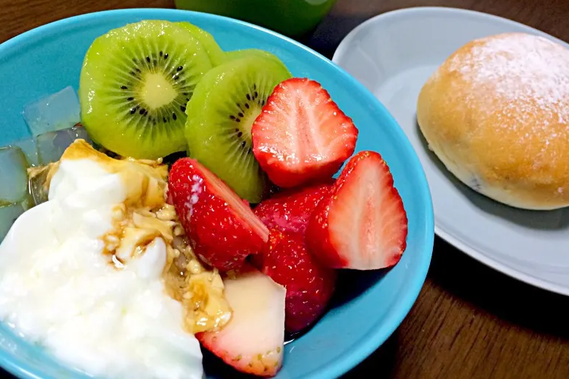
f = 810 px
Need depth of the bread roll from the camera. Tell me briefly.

I'd estimate 32.9 cm.

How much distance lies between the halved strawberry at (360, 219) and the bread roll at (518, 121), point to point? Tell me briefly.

Roughly 10.3 cm.

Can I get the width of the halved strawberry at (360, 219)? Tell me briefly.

Probably around 3.0 cm.

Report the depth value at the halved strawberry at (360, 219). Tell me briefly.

Its depth is about 26.2 cm.

